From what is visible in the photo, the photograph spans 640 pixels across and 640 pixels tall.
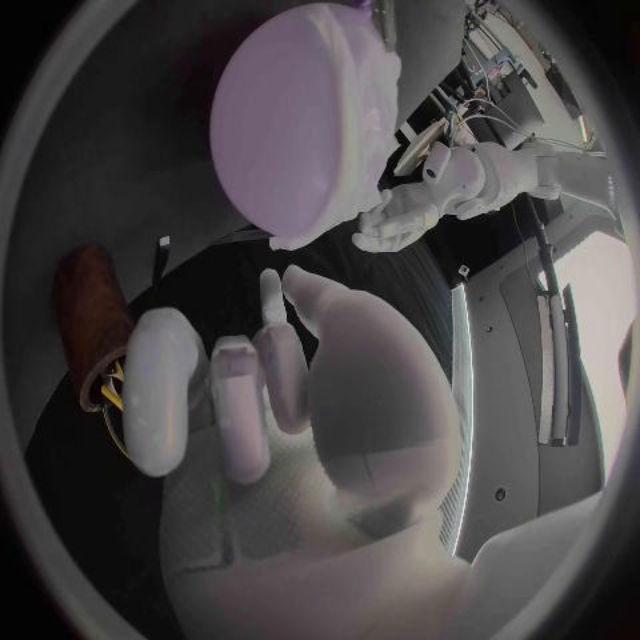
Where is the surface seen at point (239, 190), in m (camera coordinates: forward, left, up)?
(0.122, 0.059, 0.082)

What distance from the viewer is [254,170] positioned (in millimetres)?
108

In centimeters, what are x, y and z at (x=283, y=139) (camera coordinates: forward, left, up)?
(9.0, 1.9, 8.9)

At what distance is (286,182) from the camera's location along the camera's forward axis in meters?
0.110

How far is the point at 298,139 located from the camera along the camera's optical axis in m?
0.089

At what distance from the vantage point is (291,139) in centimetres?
9.0

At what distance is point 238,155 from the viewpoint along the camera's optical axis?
0.339 ft

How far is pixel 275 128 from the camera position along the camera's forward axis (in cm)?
8.6

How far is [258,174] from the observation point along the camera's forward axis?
0.360ft

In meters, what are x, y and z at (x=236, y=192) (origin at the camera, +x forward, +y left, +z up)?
(0.125, 0.062, 0.081)

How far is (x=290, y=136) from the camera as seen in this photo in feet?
0.290

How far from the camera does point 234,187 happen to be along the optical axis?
122 mm
